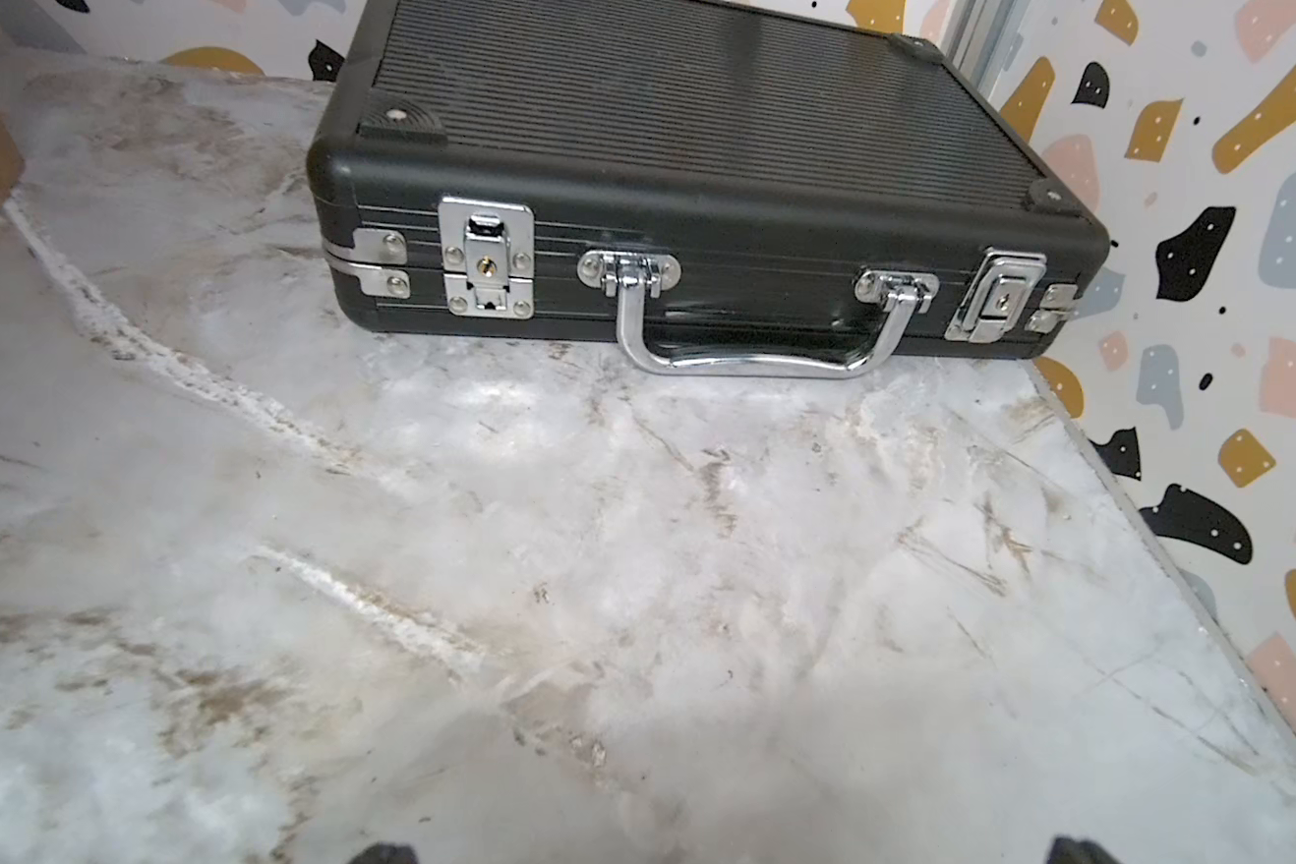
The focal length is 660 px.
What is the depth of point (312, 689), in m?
0.161
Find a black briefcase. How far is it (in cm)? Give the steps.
Pixel: (739, 190)
Edge pixels: (322, 119), (1096, 273)
Span in the image = √((1096 − 322)² + (273 − 119)²) = 789 px
Actual span ≈ 28.4 cm
Depth = focal length × actual span ÷ span in the image = 660 × 28.4 ÷ 789 = 23.8 cm
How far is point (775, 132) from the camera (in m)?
0.264
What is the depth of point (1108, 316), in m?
0.352
